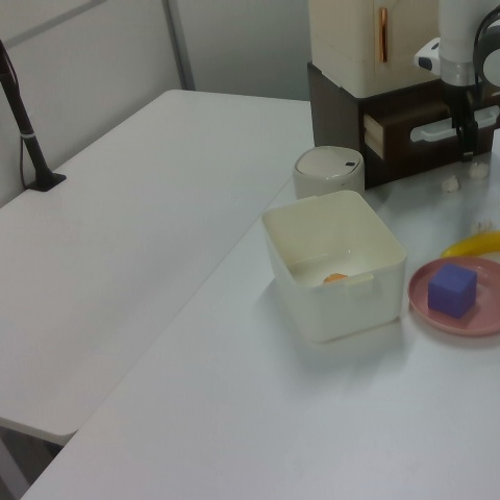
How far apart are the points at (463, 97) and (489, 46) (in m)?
0.184
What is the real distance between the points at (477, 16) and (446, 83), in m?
0.149
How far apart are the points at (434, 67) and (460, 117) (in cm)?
10.6
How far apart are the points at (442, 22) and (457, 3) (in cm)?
4.8
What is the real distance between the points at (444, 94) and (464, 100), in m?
0.042
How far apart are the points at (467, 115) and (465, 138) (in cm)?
4.2
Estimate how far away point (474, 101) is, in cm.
111.7
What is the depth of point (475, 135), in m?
1.133
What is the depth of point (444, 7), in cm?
99.2
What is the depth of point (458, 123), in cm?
116.2
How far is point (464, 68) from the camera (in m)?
1.053
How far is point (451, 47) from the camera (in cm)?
103.7
